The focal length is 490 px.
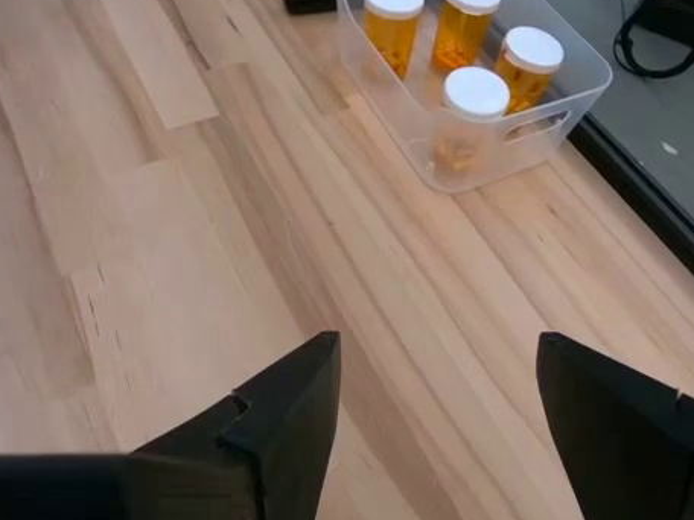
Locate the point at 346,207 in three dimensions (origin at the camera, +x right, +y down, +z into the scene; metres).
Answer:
(0.001, -0.037, 0.354)

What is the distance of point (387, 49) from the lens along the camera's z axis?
0.39m

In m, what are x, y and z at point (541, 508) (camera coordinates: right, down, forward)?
(0.107, 0.137, 0.258)

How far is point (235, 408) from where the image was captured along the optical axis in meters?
0.07

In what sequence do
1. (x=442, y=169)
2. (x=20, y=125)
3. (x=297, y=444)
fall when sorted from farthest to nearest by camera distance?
(x=20, y=125)
(x=442, y=169)
(x=297, y=444)

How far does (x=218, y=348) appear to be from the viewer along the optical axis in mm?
296

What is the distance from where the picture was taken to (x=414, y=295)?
321 millimetres

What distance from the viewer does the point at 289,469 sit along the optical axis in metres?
0.07

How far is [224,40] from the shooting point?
17.14 inches

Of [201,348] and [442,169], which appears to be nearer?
[201,348]

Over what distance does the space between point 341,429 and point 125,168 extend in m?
0.23

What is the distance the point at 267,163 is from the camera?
1.211 ft

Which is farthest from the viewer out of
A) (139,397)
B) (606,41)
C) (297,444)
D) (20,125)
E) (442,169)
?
(606,41)

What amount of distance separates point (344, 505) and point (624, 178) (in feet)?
1.04

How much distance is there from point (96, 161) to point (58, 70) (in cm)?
10.0

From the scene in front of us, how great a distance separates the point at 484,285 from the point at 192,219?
0.20m

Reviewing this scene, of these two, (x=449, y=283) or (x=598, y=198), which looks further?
(x=598, y=198)

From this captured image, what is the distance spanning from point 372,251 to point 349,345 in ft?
0.23

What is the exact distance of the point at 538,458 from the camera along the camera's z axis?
0.892 feet

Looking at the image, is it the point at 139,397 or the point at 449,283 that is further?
the point at 449,283

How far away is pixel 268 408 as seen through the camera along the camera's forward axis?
70mm

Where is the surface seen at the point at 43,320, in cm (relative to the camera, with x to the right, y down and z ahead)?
(-17.2, 3.5, 30.0)

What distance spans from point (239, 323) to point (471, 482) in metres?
0.16
